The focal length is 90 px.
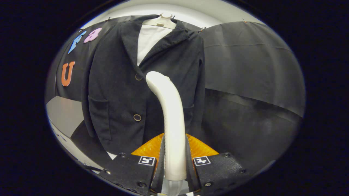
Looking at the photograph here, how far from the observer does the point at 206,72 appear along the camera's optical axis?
56.9cm

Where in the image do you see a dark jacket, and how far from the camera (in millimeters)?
(120, 89), 178 millimeters

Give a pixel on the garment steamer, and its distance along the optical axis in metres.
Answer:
(170, 114), 0.123 metres

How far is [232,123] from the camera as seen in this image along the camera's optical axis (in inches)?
15.61

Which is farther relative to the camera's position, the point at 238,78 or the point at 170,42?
the point at 238,78

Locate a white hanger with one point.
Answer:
(165, 21)

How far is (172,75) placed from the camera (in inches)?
8.83

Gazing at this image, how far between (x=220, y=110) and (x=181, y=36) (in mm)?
476

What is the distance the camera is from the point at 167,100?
129 millimetres

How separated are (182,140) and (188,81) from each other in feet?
0.619

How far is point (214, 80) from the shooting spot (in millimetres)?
509

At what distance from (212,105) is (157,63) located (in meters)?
0.448

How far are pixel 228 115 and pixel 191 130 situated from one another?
10.89 inches

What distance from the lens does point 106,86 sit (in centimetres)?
16.0

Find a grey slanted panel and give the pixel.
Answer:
(64, 114)

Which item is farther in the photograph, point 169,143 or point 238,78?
point 238,78

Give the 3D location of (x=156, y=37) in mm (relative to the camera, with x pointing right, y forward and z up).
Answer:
(-63, 191, 212)

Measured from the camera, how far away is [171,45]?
21.0 centimetres

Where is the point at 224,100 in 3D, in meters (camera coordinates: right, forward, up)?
(0.274, 0.454, -0.003)

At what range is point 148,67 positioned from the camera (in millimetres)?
200

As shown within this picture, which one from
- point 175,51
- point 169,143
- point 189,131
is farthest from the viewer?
point 189,131

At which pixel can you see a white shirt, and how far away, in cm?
[148,41], 18.7 cm
